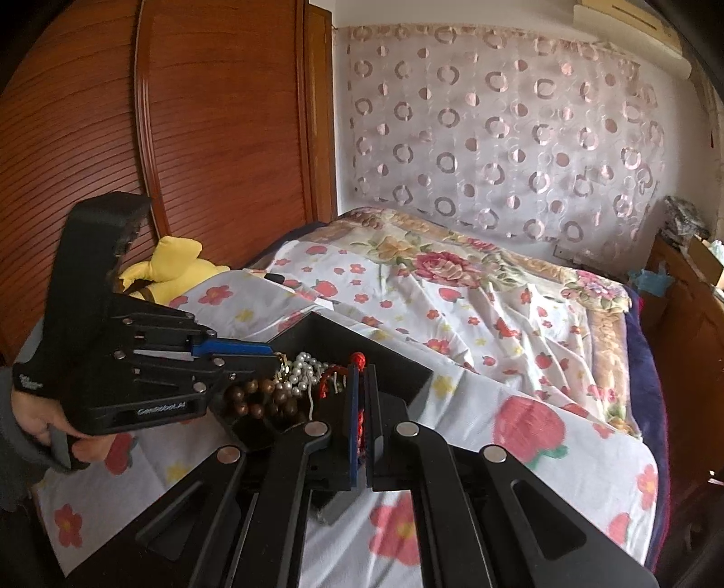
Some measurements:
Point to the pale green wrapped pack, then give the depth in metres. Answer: not in view
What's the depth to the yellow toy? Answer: 0.585 metres
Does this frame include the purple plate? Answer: no
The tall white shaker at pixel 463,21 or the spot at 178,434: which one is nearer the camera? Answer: tall white shaker not found
